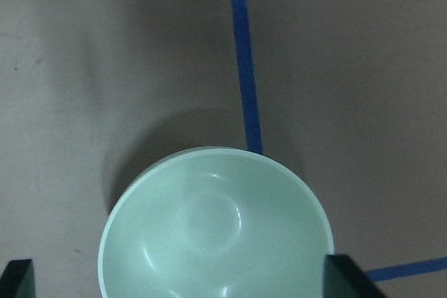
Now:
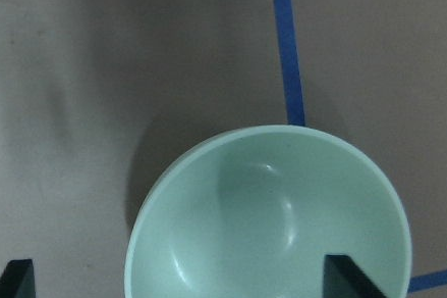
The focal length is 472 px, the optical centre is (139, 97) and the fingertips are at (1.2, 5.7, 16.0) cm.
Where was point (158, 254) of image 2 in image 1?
[129, 245]
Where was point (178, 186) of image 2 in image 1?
[144, 192]
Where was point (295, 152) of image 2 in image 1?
[238, 171]
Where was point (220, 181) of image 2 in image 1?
[182, 188]
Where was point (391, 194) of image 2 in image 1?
[318, 208]
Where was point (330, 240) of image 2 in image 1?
[269, 241]
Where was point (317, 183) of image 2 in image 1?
[257, 196]
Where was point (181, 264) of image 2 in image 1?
[150, 253]
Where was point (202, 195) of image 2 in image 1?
[166, 199]
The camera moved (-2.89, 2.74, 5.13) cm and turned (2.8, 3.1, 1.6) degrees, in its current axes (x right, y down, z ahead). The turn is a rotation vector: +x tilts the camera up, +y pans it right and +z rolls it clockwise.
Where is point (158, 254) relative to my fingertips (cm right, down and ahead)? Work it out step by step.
Same point in image 1: (129, 245)
Lens distortion: small
Without the rotation = (129, 245) rotated by (-2.8, -3.1, -1.6) degrees = (108, 272)
Disparity in x = 108 - 158 = -50 px
Pixels from centre = 108 - 139 = -31 px
Depth = (focal length * move right - pixels from centre * move ahead) / disparity = (472 * (-2.89) - (-31) * 5.13) / (-50) = (-1364.08 - (-159.03)) / (-50) = -1205.05 / (-50) = 24.1 cm
Right of the camera = (x - centre x) * depth / focal length = (158 - 139) * 24.1 / 472 = 1.0 cm
Down from the camera = (y - centre y) * depth / focal length = (254 - 97) * 24.1 / 472 = 8.0 cm
From the fingertips = (right, down, depth) - fingertips = (1.0, 8.0, 24.1) - (1.2, 5.7, 16.0) = (-0.2, 2.3, 8.1) cm
Is that point where the fingertips would close? no
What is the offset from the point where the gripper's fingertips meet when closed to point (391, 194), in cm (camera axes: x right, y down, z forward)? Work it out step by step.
Same point in image 1: (318, 208)
Lens distortion: small
Without the rotation = (318, 208) rotated by (-2.8, -3.1, -1.6) degrees = (295, 226)
Disparity in x = 295 - 391 = -96 px
Pixels from centre = 295 - 139 = 156 px
Depth = (focal length * move right - pixels from centre * move ahead) / disparity = (472 * (-2.89) - 156 * 5.13) / (-96) = (-1364.08 - 800.28) / (-96) = -2164.36 / (-96) = 22.5 cm
Right of the camera = (x - centre x) * depth / focal length = (391 - 139) * 22.5 / 472 = 12.0 cm
Down from the camera = (y - centre y) * depth / focal length = (194 - 97) * 22.5 / 472 = 4.6 cm
From the fingertips = (right, down, depth) - fingertips = (12.0, 4.6, 22.5) - (1.2, 5.7, 16.0) = (10.8, -1.1, 6.5) cm
Is that point where the fingertips would close? no
